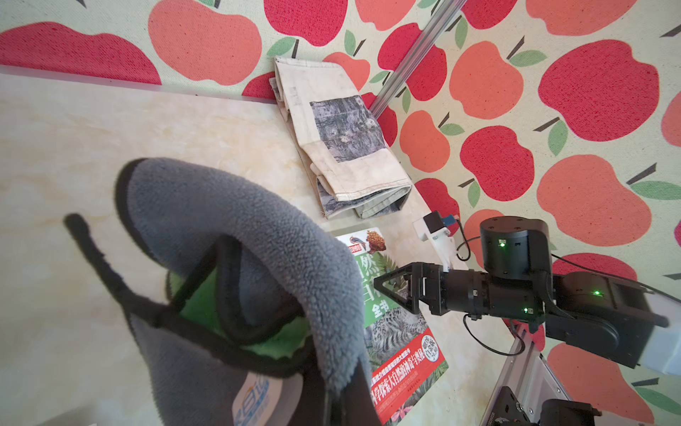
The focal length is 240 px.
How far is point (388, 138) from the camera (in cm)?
83.0
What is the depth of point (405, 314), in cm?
43.5
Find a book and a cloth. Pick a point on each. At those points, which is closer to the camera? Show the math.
Book: pixel (408, 361), depth ≈ 39.2 cm
Cloth: pixel (363, 179), depth ≈ 45.0 cm
Comparison: 39.2 < 45.0
Closer: book
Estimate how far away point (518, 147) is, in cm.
56.6
